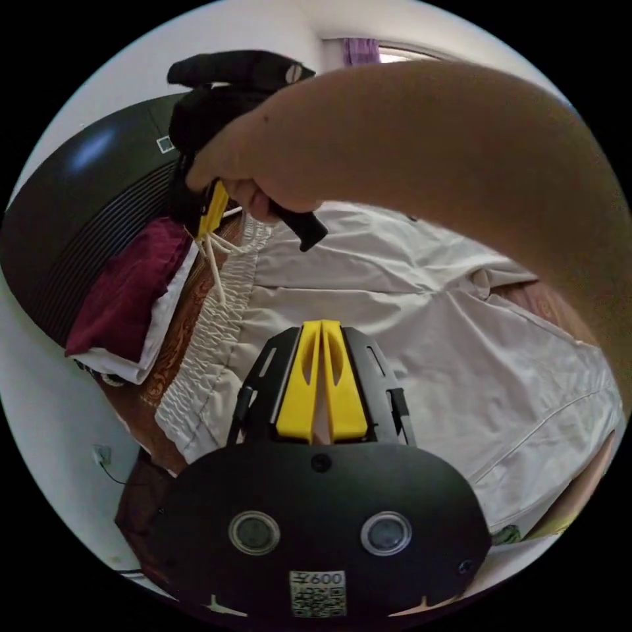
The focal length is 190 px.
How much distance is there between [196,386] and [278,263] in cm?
21.3

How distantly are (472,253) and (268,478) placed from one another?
1.313 feet

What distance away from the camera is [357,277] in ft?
0.821

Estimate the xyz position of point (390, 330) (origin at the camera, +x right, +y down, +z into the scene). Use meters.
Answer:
(0.084, 0.009, 0.215)

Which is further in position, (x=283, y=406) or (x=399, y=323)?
(x=399, y=323)

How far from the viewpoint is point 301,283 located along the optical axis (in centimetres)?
25.6

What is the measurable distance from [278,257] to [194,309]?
182mm

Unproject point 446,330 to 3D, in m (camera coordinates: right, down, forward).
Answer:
(0.163, 0.010, 0.207)

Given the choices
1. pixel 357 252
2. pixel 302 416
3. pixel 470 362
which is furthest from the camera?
pixel 357 252

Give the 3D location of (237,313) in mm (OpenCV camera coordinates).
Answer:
(-116, -13, 247)

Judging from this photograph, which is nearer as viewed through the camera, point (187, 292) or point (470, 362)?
point (470, 362)

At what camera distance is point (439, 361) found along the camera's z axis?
19.4 cm

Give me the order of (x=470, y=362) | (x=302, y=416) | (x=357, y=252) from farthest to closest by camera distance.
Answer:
(x=357, y=252)
(x=470, y=362)
(x=302, y=416)

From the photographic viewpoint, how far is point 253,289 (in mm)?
265

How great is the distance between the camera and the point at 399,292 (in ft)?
0.772

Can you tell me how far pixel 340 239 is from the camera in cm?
28.4

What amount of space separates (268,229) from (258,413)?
35.9 centimetres

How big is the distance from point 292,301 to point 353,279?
0.289 feet

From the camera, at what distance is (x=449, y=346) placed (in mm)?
199

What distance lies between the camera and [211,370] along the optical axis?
0.679 ft

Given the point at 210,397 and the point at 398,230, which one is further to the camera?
the point at 398,230

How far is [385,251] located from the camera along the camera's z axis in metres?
0.270

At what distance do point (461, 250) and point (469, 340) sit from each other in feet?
0.591
